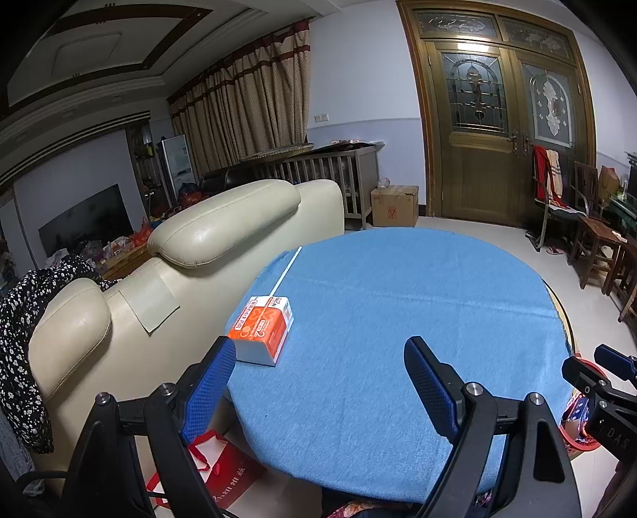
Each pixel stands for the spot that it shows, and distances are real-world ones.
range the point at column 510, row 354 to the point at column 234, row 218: 683 mm.
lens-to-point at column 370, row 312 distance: 522 mm.
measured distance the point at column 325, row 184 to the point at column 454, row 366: 909 mm.
